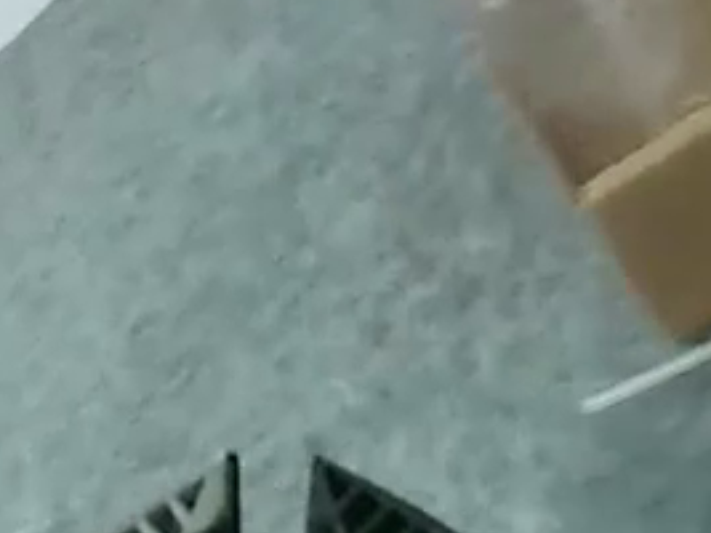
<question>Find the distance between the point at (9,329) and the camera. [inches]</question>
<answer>Maybe 16.2 in.</answer>
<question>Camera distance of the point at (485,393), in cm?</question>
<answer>About 28.7 cm.</answer>
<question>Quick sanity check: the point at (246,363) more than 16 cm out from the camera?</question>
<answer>Yep</answer>
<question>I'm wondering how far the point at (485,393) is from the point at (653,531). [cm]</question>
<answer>I'd say 5.8 cm.</answer>
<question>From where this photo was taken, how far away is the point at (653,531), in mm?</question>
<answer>It's roughly 243 mm from the lens.</answer>
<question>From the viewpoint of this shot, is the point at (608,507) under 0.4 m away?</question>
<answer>Yep</answer>
